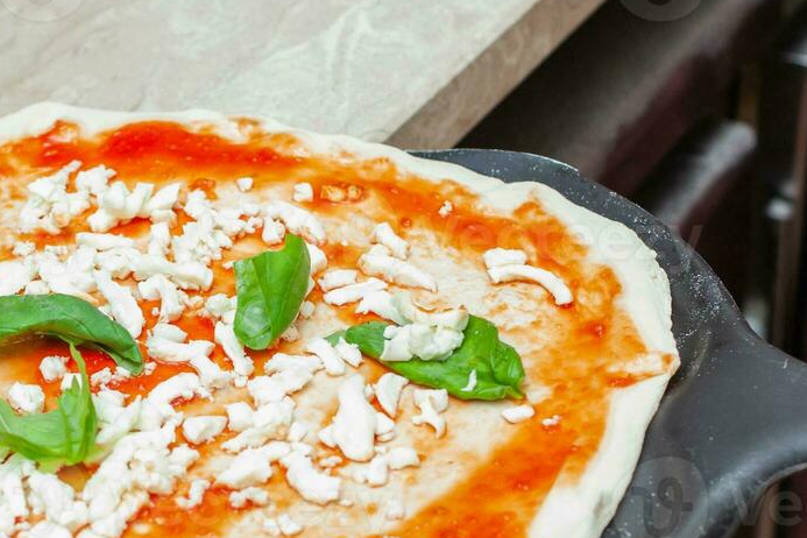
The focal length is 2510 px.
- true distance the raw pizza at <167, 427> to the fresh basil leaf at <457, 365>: 9.1 cm
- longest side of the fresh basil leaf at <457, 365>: 6.1 cm
